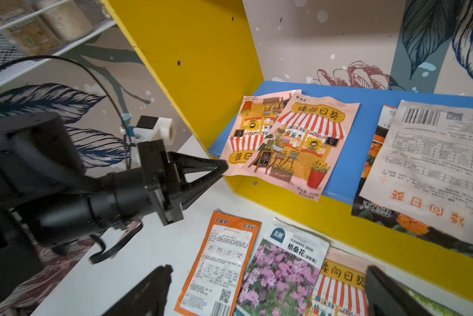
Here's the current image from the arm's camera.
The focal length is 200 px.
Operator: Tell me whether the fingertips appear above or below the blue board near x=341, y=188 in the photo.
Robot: below
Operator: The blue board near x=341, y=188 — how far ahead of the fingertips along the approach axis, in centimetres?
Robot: about 13.7 centimetres
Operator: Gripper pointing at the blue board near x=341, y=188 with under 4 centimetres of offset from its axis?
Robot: no
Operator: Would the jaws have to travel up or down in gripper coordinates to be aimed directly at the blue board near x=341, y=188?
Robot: down
